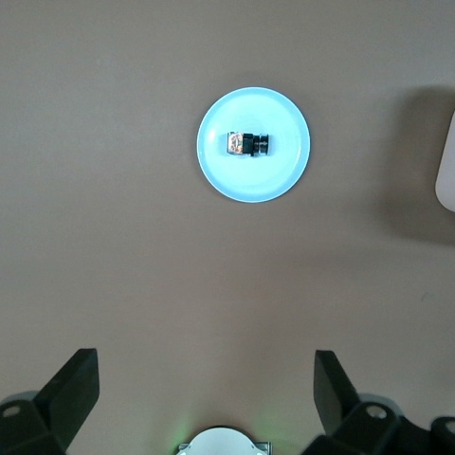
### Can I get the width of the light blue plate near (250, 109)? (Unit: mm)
Around 184 mm

